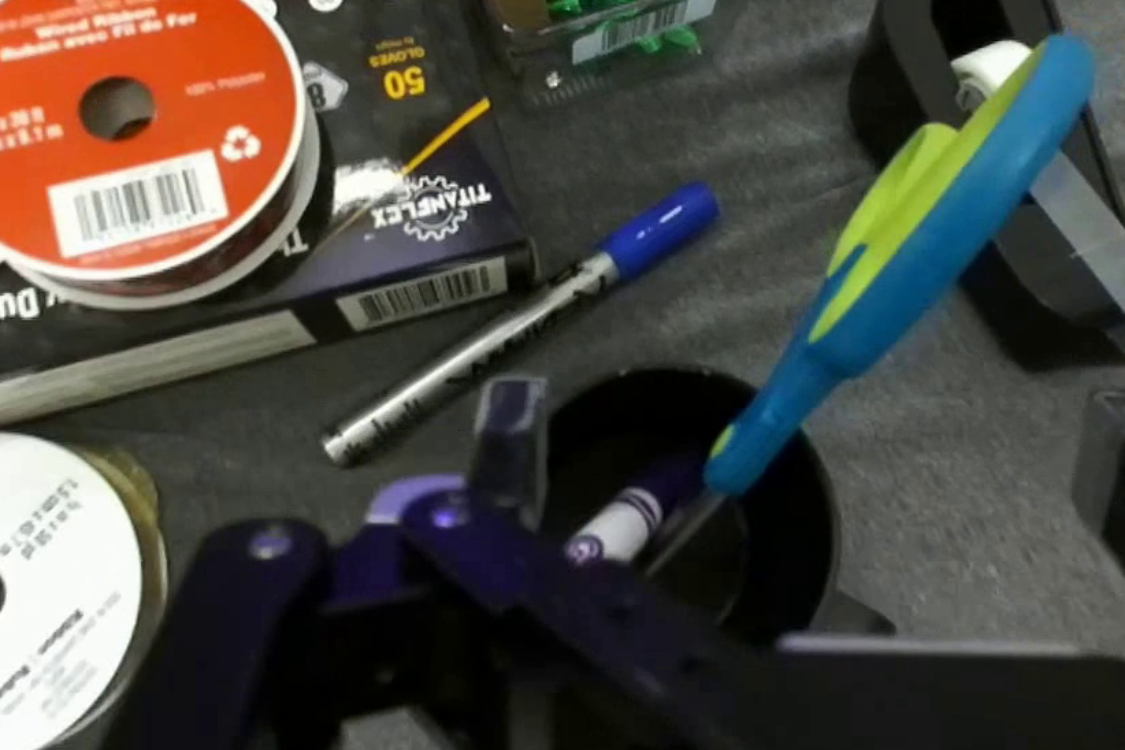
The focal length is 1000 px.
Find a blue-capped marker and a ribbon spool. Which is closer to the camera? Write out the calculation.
Blue-capped marker: at (654, 236), depth: about 35.7 cm
Ribbon spool: at (119, 122), depth: about 27.8 cm
Compare the depths: 27.8 < 35.7
Closer: ribbon spool
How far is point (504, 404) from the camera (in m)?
0.15
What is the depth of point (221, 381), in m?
0.34
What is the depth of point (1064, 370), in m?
0.36
